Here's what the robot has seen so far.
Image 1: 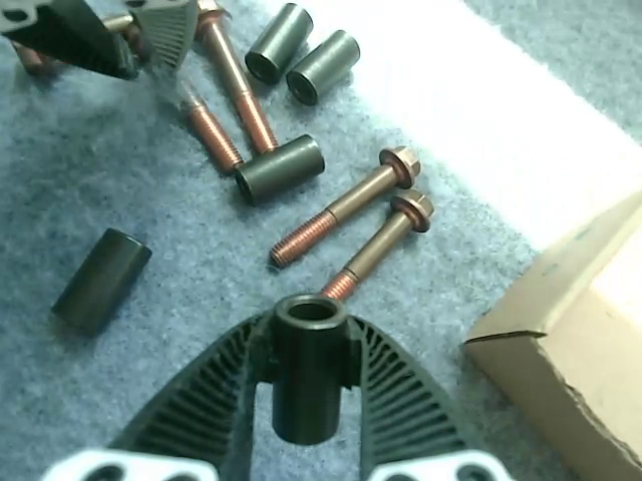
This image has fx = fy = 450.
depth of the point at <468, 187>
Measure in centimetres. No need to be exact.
The picture puts the point at <468, 187> at a depth of 21 centimetres.
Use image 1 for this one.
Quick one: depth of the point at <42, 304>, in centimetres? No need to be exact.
Seen from the camera, the point at <42, 304> lies at a depth of 16 centimetres.
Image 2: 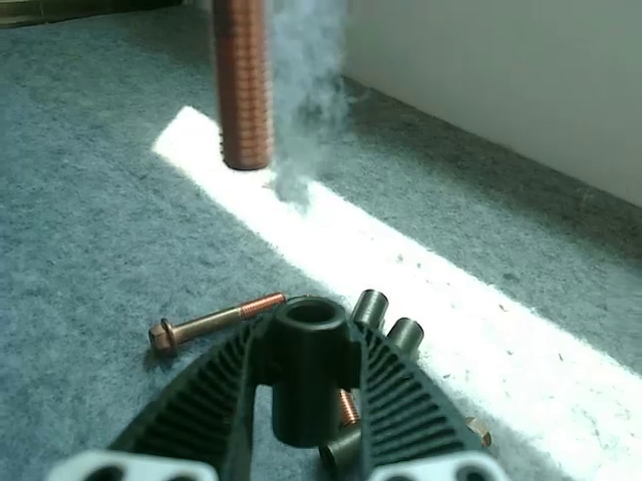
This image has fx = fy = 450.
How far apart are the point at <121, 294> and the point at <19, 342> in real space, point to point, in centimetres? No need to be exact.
The actual distance between the point at <121, 294> and the point at <19, 342> is close to 5 centimetres.
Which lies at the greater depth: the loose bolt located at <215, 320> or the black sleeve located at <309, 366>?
Of the two, the loose bolt located at <215, 320> and the black sleeve located at <309, 366>, the farther is the loose bolt.
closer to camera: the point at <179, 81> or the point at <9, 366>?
Of the point at <9, 366> and the point at <179, 81>, the one nearer the lens is the point at <9, 366>.
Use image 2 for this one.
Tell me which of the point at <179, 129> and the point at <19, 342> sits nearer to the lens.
Between the point at <179, 129> and the point at <19, 342>, the lens is nearest to the point at <19, 342>.
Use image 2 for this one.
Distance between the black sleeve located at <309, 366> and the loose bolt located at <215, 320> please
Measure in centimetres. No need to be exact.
A straight line from the black sleeve located at <309, 366> to the loose bolt located at <215, 320> would be 14 centimetres long.
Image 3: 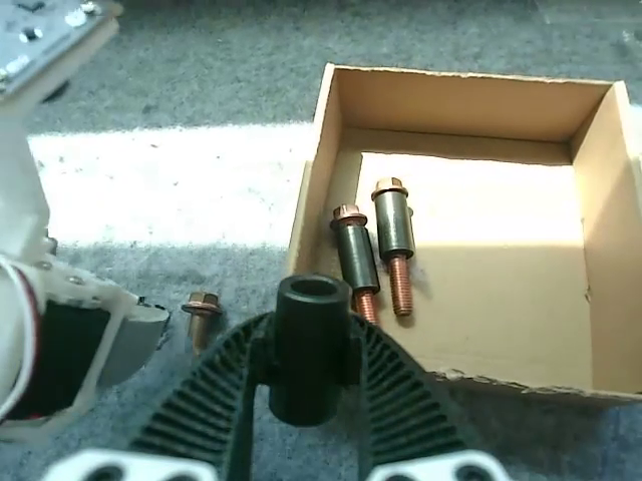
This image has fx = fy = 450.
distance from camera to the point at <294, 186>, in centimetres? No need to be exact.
In camera coordinates, the point at <294, 186> has a depth of 27 centimetres.
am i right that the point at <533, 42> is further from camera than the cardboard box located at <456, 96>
yep
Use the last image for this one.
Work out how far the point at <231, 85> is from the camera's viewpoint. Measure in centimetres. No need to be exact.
The point at <231, 85> has a depth from the camera of 31 centimetres.
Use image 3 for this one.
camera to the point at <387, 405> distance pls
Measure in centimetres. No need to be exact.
From the lens, the point at <387, 405> is about 9 centimetres away.
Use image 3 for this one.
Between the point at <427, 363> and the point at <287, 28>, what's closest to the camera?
Of the point at <427, 363> and the point at <287, 28>, nearest the camera position is the point at <427, 363>.
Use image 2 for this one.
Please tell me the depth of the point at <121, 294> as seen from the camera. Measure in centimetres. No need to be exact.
The point at <121, 294> sits 26 centimetres from the camera.
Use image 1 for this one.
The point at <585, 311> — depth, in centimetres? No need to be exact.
The camera sees the point at <585, 311> at a depth of 20 centimetres.
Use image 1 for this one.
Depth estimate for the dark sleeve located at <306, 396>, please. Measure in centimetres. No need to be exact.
The distance from the camera to the dark sleeve located at <306, 396> is 11 centimetres.
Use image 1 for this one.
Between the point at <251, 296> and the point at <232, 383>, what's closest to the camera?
Of the point at <251, 296> and the point at <232, 383>, the camera is closer to the point at <232, 383>.
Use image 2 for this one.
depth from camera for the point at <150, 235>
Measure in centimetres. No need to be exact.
The distance between the lens and the point at <150, 235> is 30 centimetres.
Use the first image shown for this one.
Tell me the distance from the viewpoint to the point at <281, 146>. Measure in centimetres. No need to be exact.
From the lens, the point at <281, 146> is about 18 centimetres away.
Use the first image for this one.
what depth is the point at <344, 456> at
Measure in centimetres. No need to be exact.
Seen from the camera, the point at <344, 456> lies at a depth of 17 centimetres.
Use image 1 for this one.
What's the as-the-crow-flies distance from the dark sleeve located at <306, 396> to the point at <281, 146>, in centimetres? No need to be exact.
A straight line from the dark sleeve located at <306, 396> to the point at <281, 146> would be 11 centimetres long.
